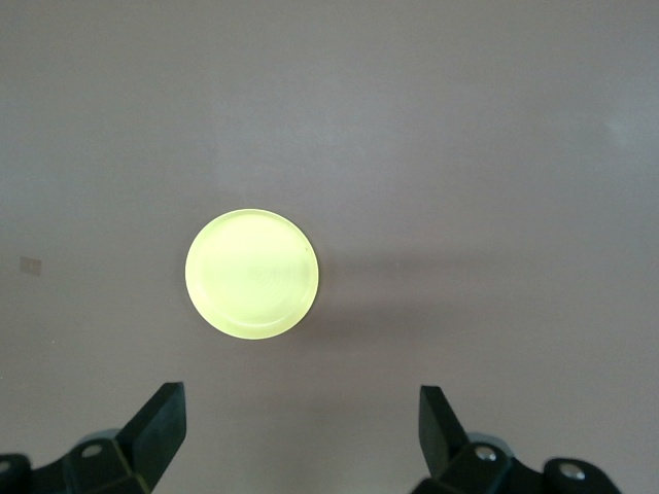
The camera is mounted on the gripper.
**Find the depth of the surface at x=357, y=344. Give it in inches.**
23.1 inches

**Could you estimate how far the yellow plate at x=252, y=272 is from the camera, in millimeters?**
567 millimeters

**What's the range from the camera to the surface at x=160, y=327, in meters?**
0.581 meters

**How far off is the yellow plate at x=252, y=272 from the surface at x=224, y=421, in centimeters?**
23.5 centimeters

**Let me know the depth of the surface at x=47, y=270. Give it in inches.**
22.4 inches

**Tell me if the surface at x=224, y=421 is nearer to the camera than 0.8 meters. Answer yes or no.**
yes

